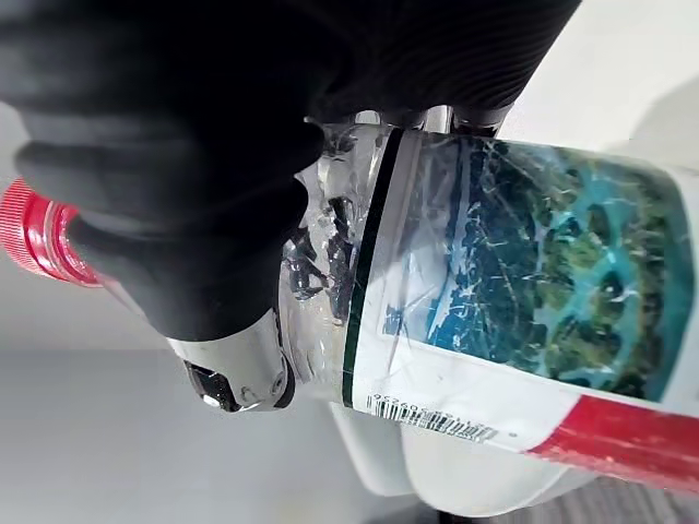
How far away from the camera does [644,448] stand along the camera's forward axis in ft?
0.240

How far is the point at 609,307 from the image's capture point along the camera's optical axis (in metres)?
0.069

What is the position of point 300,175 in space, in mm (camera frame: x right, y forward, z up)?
(-9, 78, 24)

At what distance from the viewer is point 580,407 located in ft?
0.240

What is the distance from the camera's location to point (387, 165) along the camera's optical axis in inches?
3.02

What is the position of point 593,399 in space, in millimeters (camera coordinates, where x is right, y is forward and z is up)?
(55, 72, -27)

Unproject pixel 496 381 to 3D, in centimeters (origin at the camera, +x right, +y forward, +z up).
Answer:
(3.6, 7.6, -2.5)

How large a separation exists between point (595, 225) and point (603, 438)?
48mm

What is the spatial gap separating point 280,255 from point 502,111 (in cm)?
6.9

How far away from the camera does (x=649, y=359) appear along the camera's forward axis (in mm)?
68

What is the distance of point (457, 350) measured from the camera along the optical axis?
76 millimetres

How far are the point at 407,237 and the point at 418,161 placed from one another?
0.019 m

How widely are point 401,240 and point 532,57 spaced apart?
0.044 m

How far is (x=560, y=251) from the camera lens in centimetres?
7.2

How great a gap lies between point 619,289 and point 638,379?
0.019 m

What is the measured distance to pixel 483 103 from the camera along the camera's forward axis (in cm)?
7.9

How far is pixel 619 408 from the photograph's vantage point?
71mm

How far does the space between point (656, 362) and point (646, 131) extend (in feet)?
0.506
